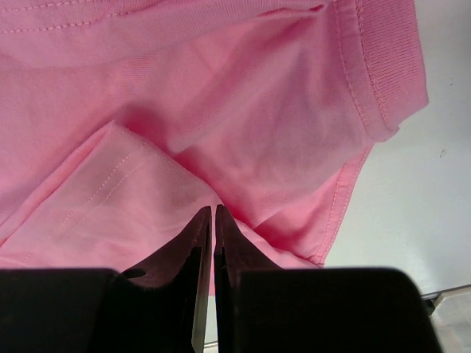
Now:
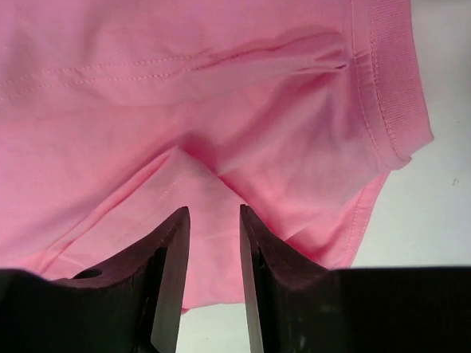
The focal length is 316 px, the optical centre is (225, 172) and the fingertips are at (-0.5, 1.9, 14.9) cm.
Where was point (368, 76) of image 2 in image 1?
[351, 24]
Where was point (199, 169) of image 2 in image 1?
[146, 148]
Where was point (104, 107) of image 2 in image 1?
[14, 70]
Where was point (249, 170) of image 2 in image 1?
[209, 148]
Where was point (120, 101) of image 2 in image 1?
[30, 61]
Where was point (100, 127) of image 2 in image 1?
[15, 99]
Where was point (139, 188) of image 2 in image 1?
[72, 174]
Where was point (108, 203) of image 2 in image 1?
[40, 194]
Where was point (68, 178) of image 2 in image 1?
out of view
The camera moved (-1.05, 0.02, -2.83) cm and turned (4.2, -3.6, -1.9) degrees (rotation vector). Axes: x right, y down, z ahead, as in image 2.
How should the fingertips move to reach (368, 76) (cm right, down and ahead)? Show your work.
Same point in image 1: (351, 24)
Lens distortion: small
With the camera's turn undone = (351, 24) rotated by (-4.2, 3.6, 1.9) degrees = (375, 52)
Disparity in y = 52 - 76 = -24 px
Pixels from centre = 52 - 172 = -120 px
Depth = (focal length * move down - pixels from centre * move ahead) / disparity = (316 * 0.02 - (-120) * (-2.83)) / (-24) = (6.32 - 339.6) / (-24) = -333.28 / (-24) = 13.9 cm
Right of the camera = (x - centre x) * depth / focal length = (368 - 225) * 13.9 / 316 = 6.3 cm
Down from the camera = (y - centre y) * depth / focal length = (76 - 172) * 13.9 / 316 = -4.2 cm
From the fingertips = (right, down, depth) - fingertips = (6.3, -4.2, 13.9) - (-0.5, 1.9, 14.9) = (6.8, -6.1, -1.0) cm
If I closed now, would that point be between the fingertips? no
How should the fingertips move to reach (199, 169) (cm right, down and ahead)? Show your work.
Same point in image 1: (146, 148)
Lens distortion: small
With the camera's turn undone = (146, 148) rotated by (-4.2, 3.6, 1.9) degrees = (167, 169)
Disparity in x = 167 - 199 = -32 px
Pixels from centre = 167 - 225 = -58 px
Depth = (focal length * move right - pixels from centre * move ahead) / disparity = (316 * (-1.05) - (-58) * (-2.83)) / (-32) = (-331.8 - 164.14) / (-32) = -495.94 / (-32) = 15.5 cm
Right of the camera = (x - centre x) * depth / focal length = (199 - 225) * 15.5 / 316 = -1.3 cm
Down from the camera = (y - centre y) * depth / focal length = (169 - 172) * 15.5 / 316 = -0.1 cm
From the fingertips = (right, down, depth) - fingertips = (-1.3, -0.1, 15.5) - (-0.5, 1.9, 14.9) = (-0.8, -2.0, 0.6) cm
If I closed now, would that point be between the fingertips? no
